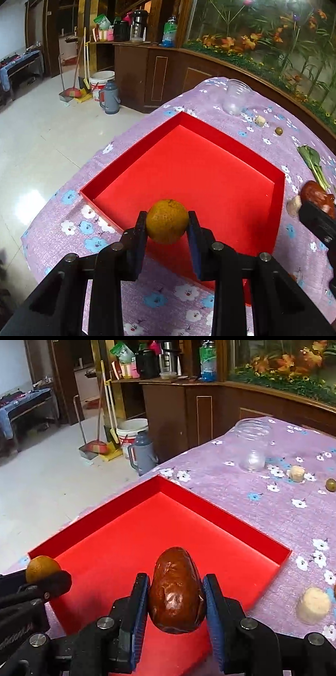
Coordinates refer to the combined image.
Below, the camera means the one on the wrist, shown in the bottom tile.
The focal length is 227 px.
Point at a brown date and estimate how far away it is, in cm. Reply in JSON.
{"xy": [176, 590], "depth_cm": 9.9}
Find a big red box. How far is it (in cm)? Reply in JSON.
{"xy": [214, 539], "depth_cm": 29.5}
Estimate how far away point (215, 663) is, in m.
0.183
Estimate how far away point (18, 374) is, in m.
3.062
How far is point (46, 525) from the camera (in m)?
1.503
